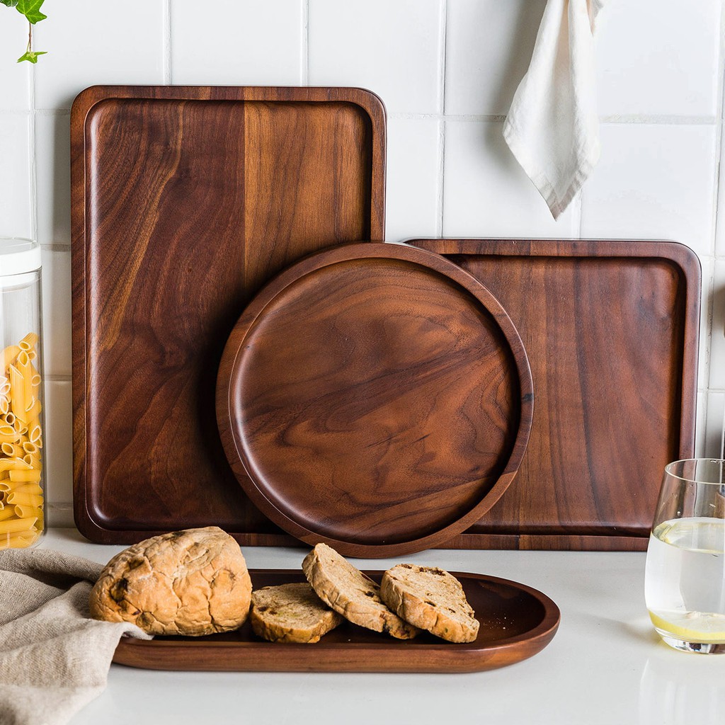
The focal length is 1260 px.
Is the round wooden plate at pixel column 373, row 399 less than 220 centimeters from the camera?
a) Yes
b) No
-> a
